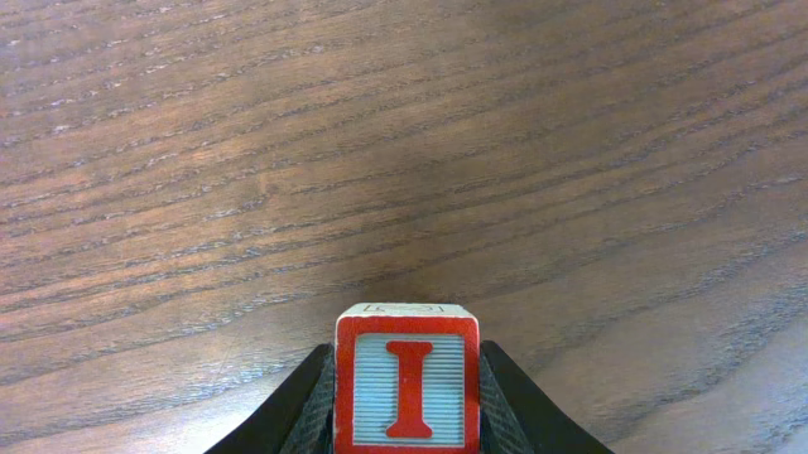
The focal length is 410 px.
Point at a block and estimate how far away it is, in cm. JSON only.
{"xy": [408, 342], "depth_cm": 8.1}
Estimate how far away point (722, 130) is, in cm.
11.9
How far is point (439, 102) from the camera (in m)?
0.12
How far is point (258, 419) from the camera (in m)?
0.06
